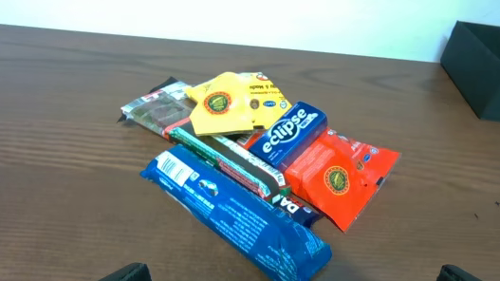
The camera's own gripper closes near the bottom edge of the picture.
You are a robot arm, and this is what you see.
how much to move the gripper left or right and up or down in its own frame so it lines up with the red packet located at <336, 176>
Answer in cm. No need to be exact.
right: 4 / down: 6

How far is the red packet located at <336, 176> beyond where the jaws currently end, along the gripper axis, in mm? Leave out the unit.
192

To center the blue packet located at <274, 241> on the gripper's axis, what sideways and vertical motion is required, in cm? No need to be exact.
left: 1 / down: 7

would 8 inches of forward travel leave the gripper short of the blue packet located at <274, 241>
Nope

